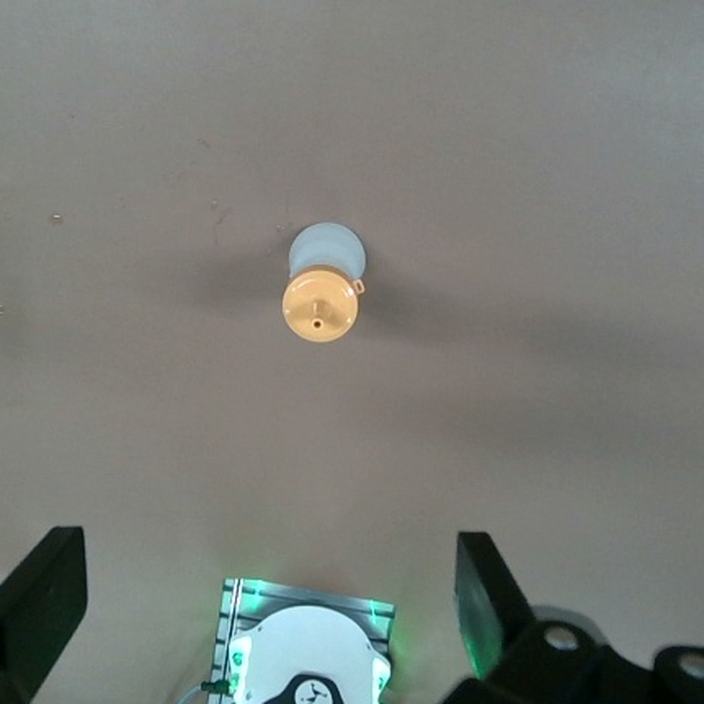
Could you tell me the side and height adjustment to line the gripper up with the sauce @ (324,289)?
18 mm to the right and 45 mm up.
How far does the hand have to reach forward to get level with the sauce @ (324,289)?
Approx. 283 mm.
